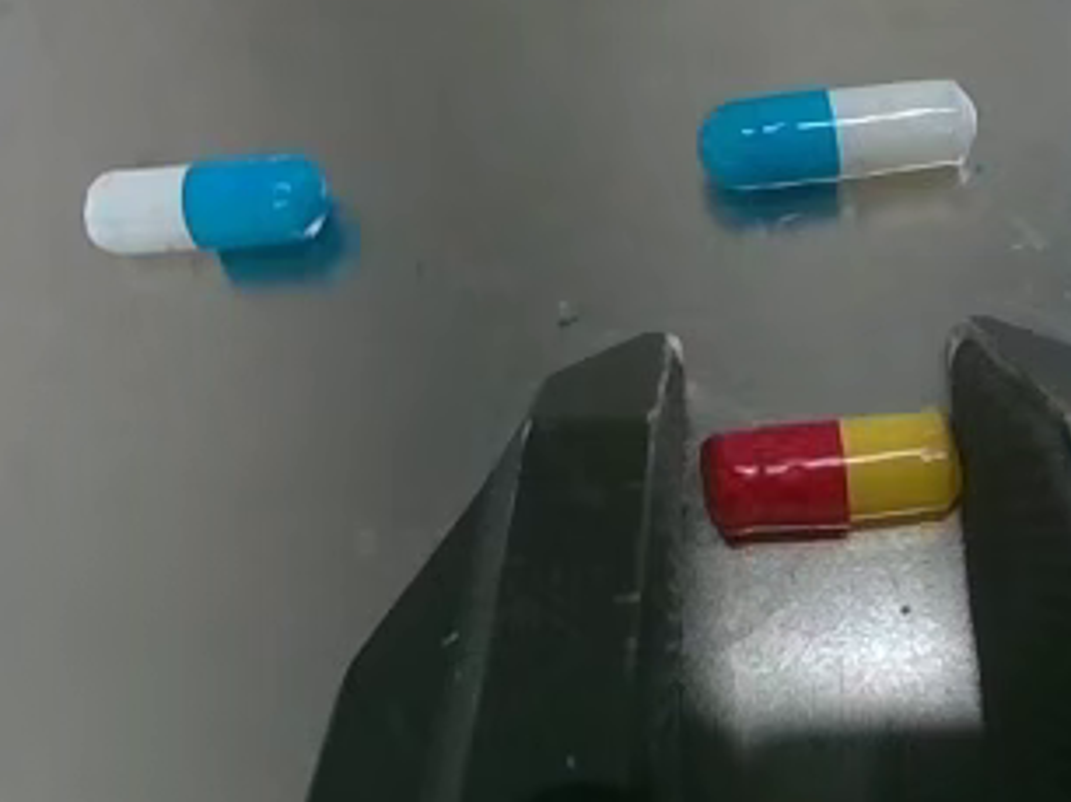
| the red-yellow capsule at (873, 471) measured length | 1.8 centimeters |
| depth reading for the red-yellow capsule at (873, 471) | 9.7 centimeters |
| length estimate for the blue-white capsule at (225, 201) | 2.1 centimeters |
